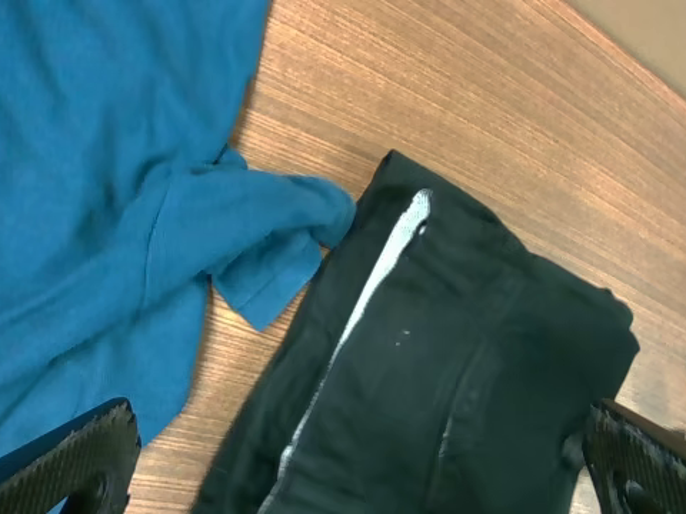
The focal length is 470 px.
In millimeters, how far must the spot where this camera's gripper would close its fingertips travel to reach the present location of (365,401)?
225

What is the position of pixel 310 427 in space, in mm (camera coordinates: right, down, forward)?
(-20, 108, 295)

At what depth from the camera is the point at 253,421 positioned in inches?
11.07

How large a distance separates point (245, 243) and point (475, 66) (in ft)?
0.844

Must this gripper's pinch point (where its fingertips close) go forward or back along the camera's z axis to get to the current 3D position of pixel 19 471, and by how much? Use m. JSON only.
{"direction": "back", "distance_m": 0.029}

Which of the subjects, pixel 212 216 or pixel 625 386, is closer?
pixel 212 216

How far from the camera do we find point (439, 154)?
35.6 cm

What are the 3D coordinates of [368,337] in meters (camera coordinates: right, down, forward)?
(0.017, 0.055, 0.317)

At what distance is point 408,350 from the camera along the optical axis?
32.7 cm

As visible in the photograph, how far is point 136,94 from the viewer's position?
25.7 centimetres

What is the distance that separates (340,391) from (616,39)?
1.439ft

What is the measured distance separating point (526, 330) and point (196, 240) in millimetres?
264

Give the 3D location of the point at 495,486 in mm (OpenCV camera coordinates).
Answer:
(114, 172, 340)

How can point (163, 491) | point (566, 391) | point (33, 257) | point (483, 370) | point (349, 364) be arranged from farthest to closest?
point (566, 391) → point (483, 370) → point (349, 364) → point (163, 491) → point (33, 257)

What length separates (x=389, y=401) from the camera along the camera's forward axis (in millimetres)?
318

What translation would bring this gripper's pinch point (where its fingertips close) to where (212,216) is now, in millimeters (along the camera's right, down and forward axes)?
(-71, -55, 149)

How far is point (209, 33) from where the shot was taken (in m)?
0.290

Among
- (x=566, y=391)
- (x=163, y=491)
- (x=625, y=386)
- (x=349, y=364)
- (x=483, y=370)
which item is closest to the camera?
(x=163, y=491)

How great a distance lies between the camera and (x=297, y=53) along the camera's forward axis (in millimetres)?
322

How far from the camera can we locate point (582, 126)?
1.378 feet

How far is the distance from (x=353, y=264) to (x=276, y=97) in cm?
12.3

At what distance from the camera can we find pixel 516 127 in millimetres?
389

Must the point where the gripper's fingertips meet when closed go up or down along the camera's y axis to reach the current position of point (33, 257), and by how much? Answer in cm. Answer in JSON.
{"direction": "up", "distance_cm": 3.4}

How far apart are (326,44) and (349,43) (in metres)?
0.018

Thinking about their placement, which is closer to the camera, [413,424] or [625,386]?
[413,424]

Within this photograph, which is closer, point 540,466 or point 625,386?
point 540,466

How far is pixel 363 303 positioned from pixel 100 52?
210mm
